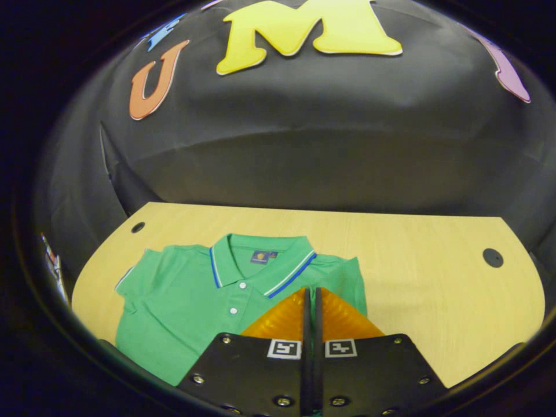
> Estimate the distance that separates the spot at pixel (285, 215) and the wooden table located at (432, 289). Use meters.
0.317 meters
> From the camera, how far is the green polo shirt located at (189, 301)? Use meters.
0.224 meters
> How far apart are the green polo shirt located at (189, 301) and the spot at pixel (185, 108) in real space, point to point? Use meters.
0.450 meters
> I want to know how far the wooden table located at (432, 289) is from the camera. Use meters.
0.164 meters
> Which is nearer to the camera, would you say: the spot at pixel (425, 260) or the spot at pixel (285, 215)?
the spot at pixel (425, 260)
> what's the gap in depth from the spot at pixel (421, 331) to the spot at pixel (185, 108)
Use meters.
0.224 meters
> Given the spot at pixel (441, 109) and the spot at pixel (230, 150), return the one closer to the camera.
the spot at pixel (441, 109)
